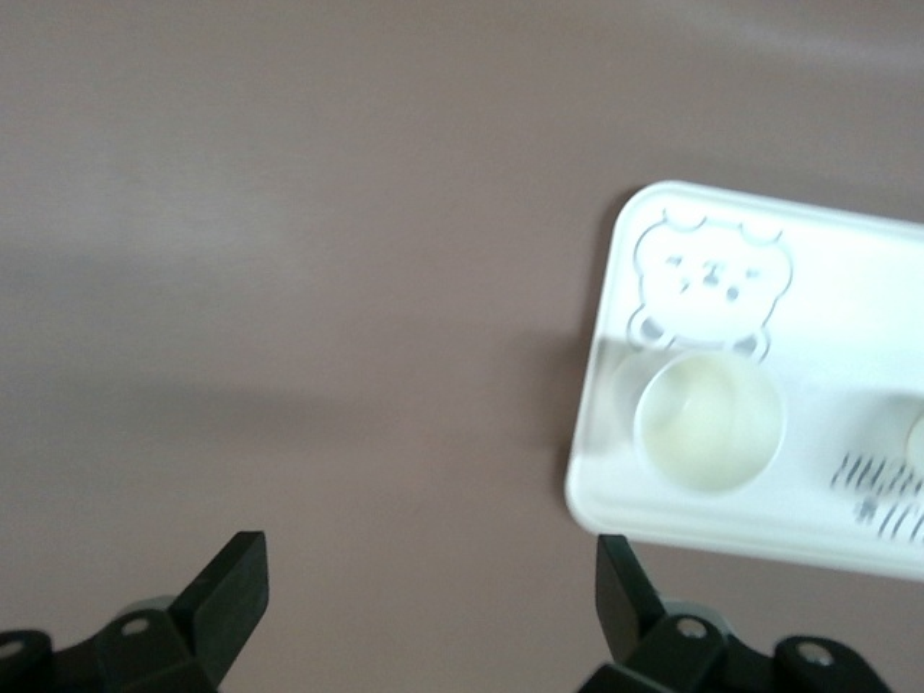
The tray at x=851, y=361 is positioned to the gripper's right.
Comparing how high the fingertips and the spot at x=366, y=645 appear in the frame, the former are higher.
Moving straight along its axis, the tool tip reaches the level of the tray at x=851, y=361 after 19.9 centimetres.
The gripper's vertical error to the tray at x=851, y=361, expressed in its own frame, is 3.9 centimetres up.
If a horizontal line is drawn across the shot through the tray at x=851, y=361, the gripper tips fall below it.
